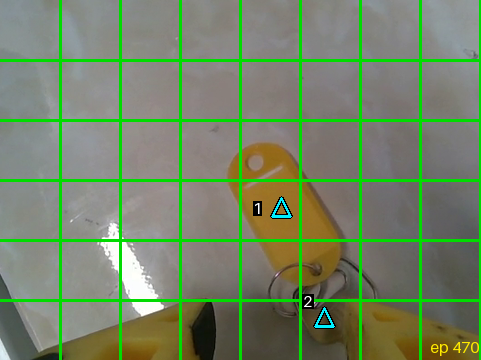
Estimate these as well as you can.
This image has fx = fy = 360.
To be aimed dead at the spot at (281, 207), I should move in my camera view up.
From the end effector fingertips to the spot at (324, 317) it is 0.8 in.
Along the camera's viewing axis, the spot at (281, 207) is 4.3 in out.
